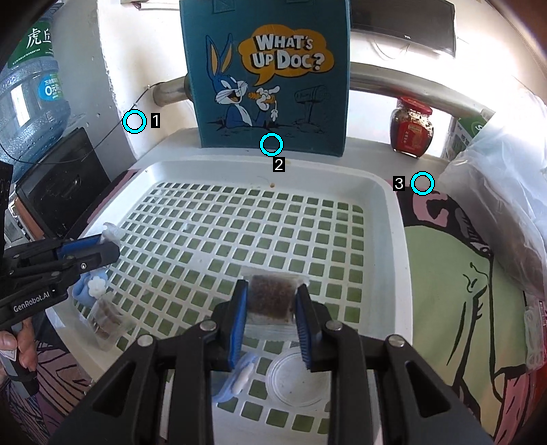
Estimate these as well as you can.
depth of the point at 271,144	0.327 meters
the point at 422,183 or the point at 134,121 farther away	The point at 134,121
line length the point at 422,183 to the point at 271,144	0.248 meters
